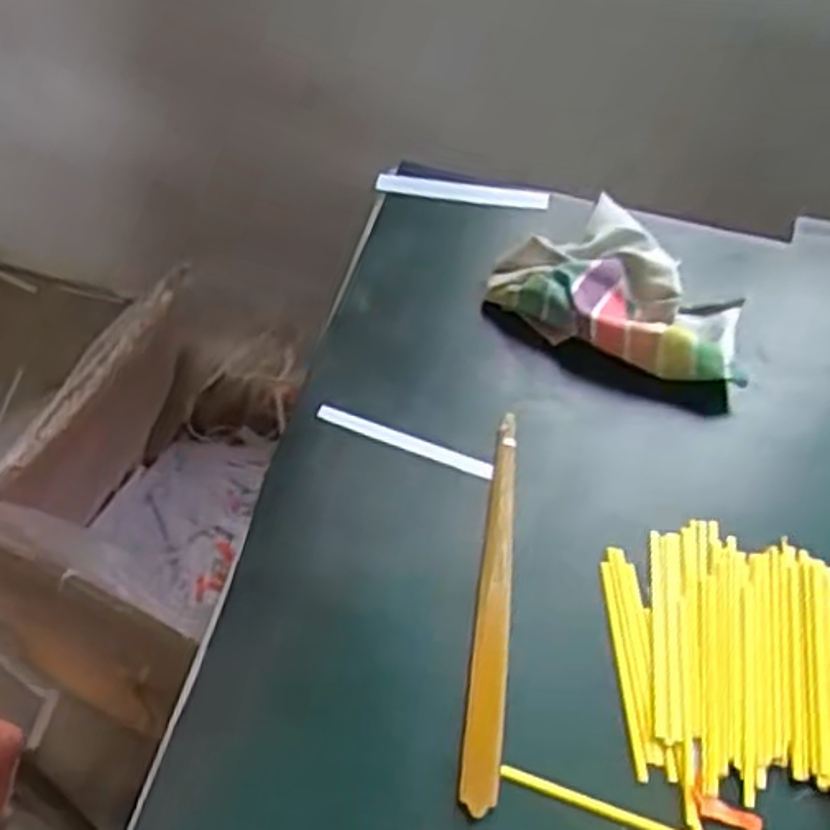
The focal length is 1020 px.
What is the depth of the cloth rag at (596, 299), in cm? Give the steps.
Edge pixels: (520, 245), (733, 379)
Actual span ≈ 15.0 cm
Span in the image = √((733 - 520)² + (379 - 245)²) = 252 px
Distance = focal length × actual span / span in the image = 1020 × 15.0 / 252 = 60.7 cm
